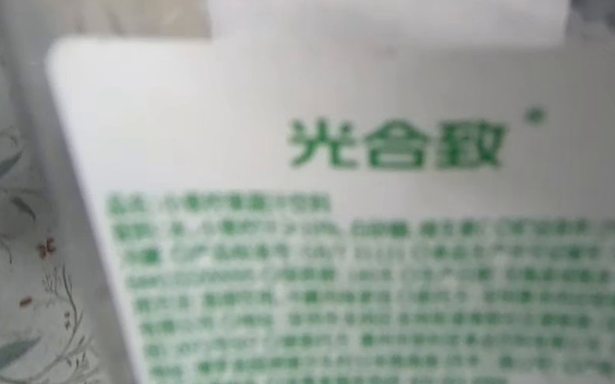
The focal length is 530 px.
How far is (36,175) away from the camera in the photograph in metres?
0.474

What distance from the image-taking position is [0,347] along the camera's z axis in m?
0.421

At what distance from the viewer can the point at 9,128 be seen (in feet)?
1.633

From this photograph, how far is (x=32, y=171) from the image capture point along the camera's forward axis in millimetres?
477
